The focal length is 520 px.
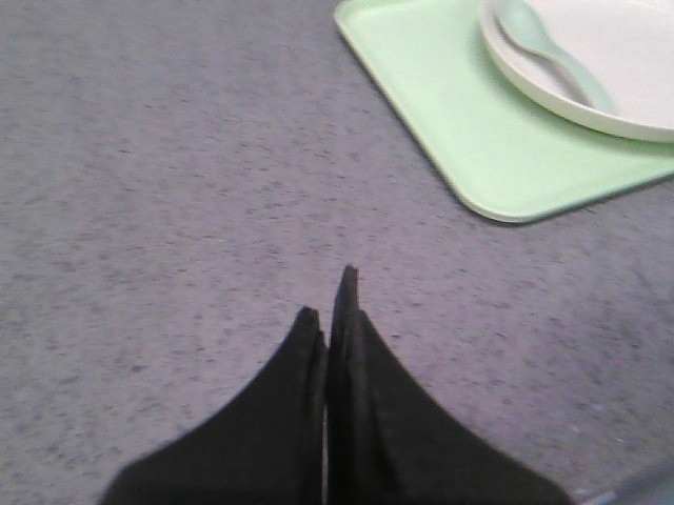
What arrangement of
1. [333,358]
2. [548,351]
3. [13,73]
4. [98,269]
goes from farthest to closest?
[13,73]
[98,269]
[548,351]
[333,358]

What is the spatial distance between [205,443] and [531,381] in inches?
9.12

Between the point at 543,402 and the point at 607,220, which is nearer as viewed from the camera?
the point at 543,402

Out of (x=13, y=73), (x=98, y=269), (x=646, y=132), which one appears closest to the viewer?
(x=98, y=269)

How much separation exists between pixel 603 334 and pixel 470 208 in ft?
0.344

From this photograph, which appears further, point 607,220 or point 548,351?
point 607,220

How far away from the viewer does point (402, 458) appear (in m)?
0.063

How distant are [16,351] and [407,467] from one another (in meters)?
0.274

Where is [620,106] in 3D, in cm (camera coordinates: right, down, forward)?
(21.3, -9.2, 39.3)

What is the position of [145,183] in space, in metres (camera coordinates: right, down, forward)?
(-0.126, -0.030, 0.341)

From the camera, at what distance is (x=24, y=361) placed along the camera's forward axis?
26.6cm

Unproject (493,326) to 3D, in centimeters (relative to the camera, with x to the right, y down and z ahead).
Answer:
(8.4, 5.3, 28.0)

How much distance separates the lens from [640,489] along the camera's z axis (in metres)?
0.230

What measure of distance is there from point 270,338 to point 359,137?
0.167 m

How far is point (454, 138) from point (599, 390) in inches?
7.47

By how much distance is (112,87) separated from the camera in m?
0.400

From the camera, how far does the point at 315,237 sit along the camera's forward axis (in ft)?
1.040

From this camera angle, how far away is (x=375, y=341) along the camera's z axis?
0.102 meters

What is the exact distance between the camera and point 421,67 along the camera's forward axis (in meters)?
0.421

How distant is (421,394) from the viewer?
0.083 m

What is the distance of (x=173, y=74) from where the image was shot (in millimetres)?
412

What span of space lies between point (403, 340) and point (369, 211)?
0.091 meters
